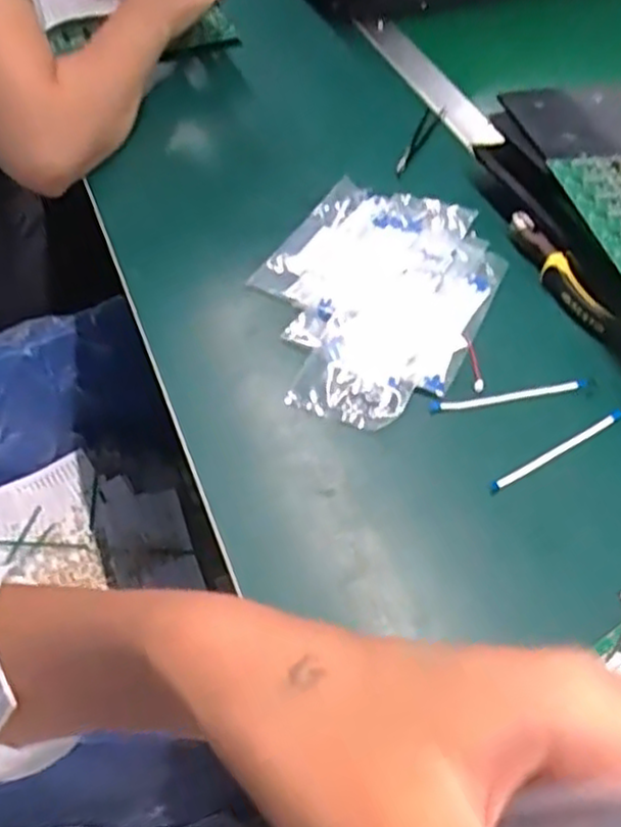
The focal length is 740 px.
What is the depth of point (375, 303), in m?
0.57
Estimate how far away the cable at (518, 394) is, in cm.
53.1
